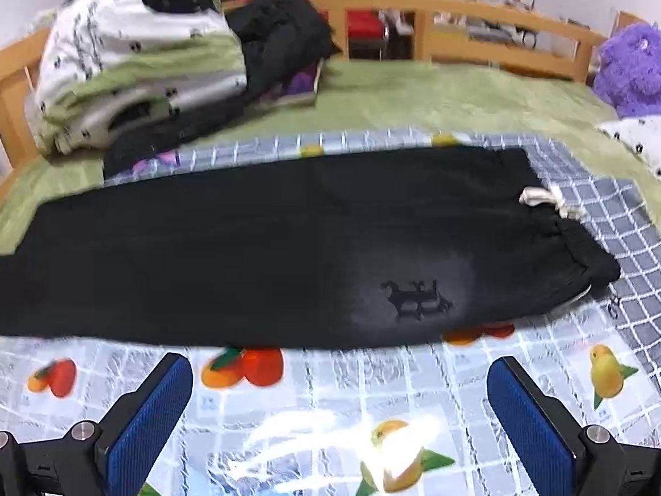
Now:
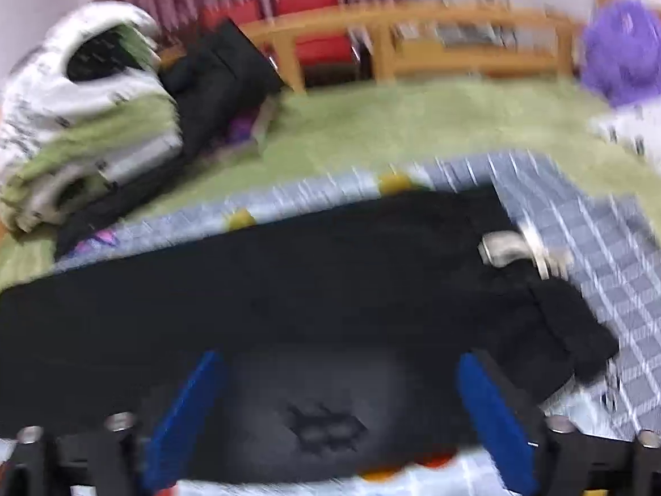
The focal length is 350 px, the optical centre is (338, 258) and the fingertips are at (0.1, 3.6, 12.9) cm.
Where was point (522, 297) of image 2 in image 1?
[549, 227]
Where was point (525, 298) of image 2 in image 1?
[551, 229]
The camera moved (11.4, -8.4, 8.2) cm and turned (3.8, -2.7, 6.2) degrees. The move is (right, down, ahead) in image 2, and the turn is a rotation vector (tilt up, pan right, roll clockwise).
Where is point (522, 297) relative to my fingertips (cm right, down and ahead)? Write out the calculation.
Same point in image 1: (549, 227)
Lens distortion: too large to triangulate
Depth ~ 31.2 cm
Right of the camera ~ 18.3 cm
Down from the camera ~ 3.8 cm
From the fingertips = (right, down, depth) - fingertips = (18.3, 3.8, 31.2) - (0.1, 3.6, 12.9) = (18.2, 0.2, 18.3) cm
If I closed now, would that point be between the fingertips? no
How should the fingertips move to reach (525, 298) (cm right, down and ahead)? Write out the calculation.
Same point in image 1: (551, 229)
Lens distortion: too large to triangulate
Depth ~ 31.0 cm
Right of the camera ~ 18.5 cm
Down from the camera ~ 4.0 cm
From the fingertips = (right, down, depth) - fingertips = (18.5, 4.0, 31.0) - (0.1, 3.6, 12.9) = (18.4, 0.4, 18.1) cm
If I closed now, would that point be between the fingertips? no
